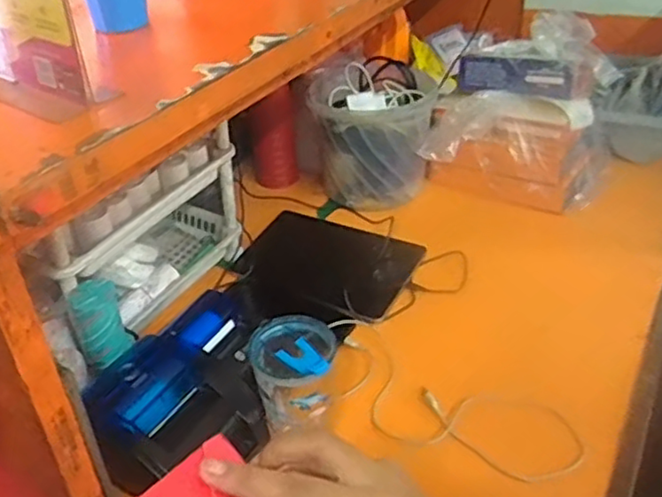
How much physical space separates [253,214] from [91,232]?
14.27 inches

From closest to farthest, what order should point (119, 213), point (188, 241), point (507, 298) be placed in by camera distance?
1. point (119, 213)
2. point (507, 298)
3. point (188, 241)

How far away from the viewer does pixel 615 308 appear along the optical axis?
2.823 ft

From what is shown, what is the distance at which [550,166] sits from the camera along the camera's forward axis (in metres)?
1.032

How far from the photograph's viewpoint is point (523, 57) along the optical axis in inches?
41.68

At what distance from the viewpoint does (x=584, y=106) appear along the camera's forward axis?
39.93 inches

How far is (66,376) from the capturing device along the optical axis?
518 millimetres

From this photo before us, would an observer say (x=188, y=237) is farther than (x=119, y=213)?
Yes

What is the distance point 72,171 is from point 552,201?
81.6 centimetres

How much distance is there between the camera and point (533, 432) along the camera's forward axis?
2.334 ft

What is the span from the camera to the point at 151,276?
2.805 feet

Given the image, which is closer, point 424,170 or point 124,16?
point 124,16

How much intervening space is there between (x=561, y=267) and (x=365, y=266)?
0.378 metres

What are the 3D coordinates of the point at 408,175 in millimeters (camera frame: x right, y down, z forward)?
(120, -119, 1052)

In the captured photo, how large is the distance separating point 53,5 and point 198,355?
0.407 m

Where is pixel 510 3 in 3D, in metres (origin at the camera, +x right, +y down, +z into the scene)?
(0.345, -0.477, 1.279)

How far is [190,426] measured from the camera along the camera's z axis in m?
0.646

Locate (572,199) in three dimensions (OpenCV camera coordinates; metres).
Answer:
(0.371, -0.079, 1.046)

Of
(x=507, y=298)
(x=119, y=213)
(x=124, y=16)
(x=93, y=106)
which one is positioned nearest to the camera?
(x=93, y=106)

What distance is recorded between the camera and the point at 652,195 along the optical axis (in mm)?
1053

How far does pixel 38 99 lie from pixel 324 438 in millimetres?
374

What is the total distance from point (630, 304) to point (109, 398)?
2.115 feet

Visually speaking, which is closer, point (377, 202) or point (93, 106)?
point (93, 106)
